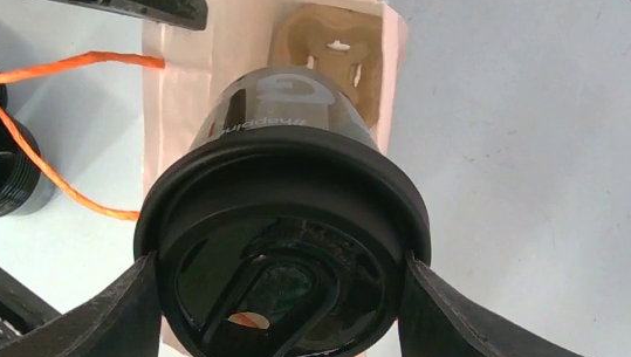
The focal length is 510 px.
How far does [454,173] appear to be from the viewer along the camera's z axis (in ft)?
1.90

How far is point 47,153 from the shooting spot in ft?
1.61

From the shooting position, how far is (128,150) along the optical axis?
50.9cm

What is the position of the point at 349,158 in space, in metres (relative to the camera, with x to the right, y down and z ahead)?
(0.009, -0.005, 0.135)

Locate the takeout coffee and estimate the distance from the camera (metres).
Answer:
(280, 269), 0.139 metres

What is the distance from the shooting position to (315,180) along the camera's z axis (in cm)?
13.2

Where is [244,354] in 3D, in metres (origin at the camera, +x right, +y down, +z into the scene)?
(-0.022, 0.054, 0.152)

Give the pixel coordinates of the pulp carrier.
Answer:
(333, 41)

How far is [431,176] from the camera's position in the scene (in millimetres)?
573

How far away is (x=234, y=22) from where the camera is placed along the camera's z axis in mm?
285

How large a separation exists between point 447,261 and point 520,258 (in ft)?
0.29

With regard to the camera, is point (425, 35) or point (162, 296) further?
point (425, 35)

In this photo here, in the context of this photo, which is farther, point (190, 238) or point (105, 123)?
point (105, 123)

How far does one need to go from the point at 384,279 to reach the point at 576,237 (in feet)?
1.78

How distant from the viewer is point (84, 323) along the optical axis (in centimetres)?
9.1

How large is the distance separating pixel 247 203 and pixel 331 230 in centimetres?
2.4

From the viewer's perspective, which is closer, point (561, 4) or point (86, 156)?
point (86, 156)

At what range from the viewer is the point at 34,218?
0.48m

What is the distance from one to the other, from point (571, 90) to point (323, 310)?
0.59 m
